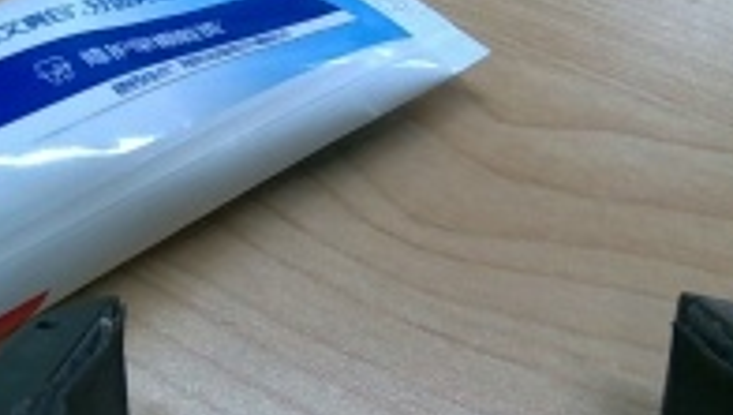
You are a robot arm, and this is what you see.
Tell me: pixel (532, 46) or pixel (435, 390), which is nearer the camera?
pixel (435, 390)
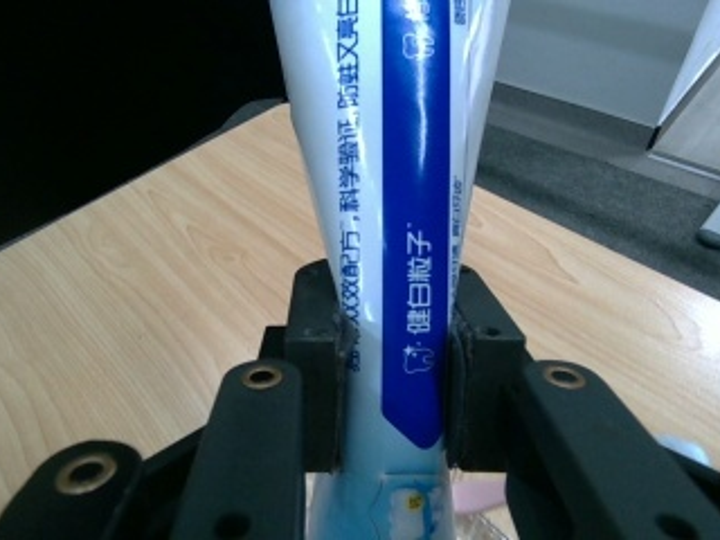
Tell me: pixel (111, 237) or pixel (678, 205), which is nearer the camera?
pixel (111, 237)
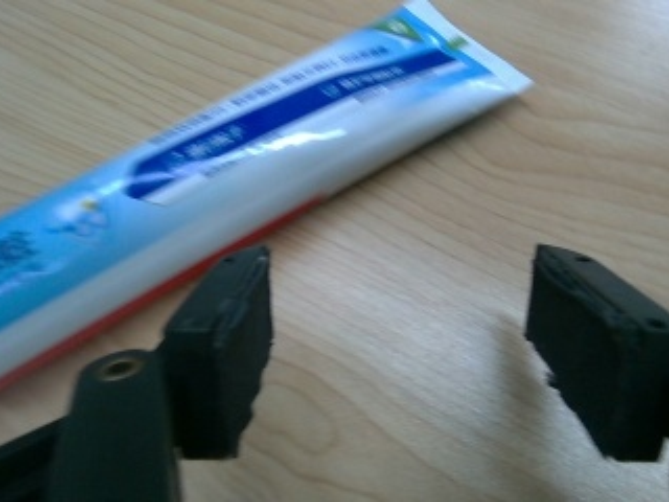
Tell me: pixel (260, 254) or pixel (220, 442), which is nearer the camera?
pixel (220, 442)
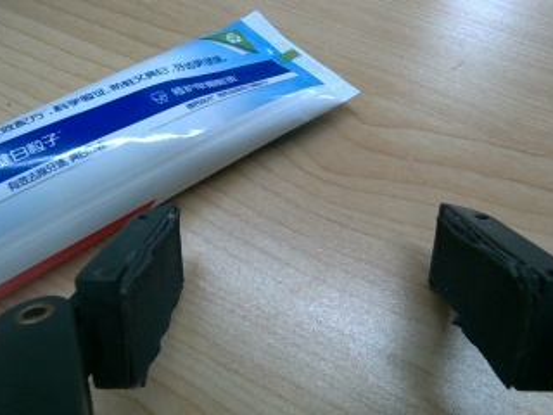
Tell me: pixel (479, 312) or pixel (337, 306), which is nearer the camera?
pixel (479, 312)
